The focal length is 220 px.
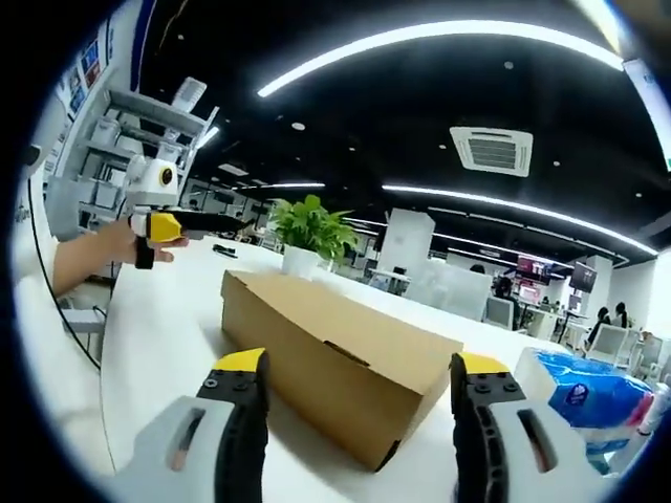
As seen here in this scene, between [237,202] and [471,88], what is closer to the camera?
[471,88]

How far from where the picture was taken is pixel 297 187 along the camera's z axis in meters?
5.39

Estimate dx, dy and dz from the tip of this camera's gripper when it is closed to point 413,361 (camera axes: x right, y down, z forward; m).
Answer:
(0.036, 0.029, 0.030)

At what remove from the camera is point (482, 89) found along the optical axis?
1.36 meters

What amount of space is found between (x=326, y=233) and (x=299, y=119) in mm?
2953

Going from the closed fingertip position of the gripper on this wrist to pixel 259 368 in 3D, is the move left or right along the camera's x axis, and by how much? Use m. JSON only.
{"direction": "left", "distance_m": 0.055}

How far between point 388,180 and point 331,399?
449.7cm

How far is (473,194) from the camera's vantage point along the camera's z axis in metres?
3.50

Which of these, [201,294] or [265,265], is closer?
[201,294]

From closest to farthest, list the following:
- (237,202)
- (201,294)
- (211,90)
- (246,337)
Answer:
(246,337), (201,294), (211,90), (237,202)

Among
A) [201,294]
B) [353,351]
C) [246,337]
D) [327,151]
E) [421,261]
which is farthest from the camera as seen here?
[327,151]

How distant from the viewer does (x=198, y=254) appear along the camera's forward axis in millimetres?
719

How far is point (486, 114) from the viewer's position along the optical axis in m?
1.66

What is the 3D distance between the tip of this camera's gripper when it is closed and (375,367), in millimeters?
20

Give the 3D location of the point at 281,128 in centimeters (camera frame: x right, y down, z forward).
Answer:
(-122.8, -216.4, 317.0)

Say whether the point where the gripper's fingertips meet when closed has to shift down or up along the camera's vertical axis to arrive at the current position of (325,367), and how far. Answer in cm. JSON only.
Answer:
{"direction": "down", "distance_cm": 3.0}

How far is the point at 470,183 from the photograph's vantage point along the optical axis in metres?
3.26

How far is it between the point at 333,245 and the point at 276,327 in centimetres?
65.9

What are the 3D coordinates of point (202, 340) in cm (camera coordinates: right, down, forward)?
(-20.0, 11.2, 22.7)

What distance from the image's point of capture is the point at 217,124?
309.2 centimetres

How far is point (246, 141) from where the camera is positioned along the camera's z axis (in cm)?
378.3

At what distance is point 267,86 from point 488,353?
299.9cm

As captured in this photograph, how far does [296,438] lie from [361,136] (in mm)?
3466

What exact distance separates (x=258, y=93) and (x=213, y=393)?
3.10m

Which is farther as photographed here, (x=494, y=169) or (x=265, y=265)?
(x=494, y=169)

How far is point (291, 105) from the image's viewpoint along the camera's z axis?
2505 millimetres

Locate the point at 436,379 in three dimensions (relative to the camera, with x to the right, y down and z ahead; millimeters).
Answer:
(58, 88, 130)
